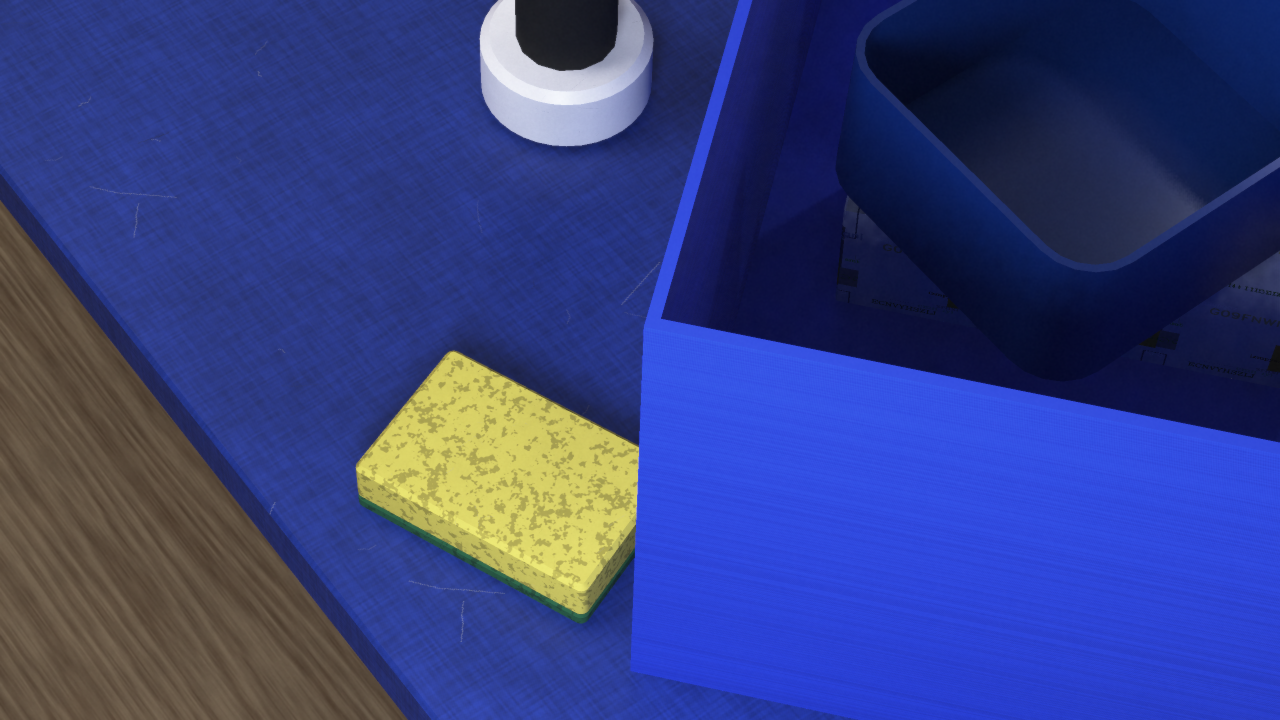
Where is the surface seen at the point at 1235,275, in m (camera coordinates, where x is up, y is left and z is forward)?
(0.033, -0.230, 1.160)

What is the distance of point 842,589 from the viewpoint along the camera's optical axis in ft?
3.504

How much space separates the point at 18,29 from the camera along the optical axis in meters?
1.334

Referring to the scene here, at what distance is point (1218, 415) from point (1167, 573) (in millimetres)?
221

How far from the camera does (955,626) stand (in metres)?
1.070

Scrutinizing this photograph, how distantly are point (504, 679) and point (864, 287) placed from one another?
0.750ft

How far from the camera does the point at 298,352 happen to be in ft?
4.047

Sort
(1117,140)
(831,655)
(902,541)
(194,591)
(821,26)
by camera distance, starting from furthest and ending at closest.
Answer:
(194,591)
(821,26)
(1117,140)
(831,655)
(902,541)

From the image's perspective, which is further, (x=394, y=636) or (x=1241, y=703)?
(x=394, y=636)

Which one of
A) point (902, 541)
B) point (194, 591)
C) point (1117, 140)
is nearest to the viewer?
point (902, 541)

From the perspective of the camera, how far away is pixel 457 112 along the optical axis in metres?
1.312

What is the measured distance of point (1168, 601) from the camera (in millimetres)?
1027

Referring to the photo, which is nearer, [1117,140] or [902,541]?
[902,541]

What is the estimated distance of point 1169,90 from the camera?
1212 millimetres

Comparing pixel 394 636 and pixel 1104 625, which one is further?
pixel 394 636

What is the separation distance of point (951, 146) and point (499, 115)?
0.709ft

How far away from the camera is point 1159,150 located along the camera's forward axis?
1.194 metres

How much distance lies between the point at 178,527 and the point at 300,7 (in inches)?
39.61

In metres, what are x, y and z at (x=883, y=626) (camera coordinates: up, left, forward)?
(-0.096, -0.088, 1.081)

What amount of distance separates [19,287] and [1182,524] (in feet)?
5.212

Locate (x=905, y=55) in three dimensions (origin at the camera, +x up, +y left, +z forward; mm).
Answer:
(118, -103, 1168)

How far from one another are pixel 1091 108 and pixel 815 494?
0.859 ft

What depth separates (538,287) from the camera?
125.6 centimetres
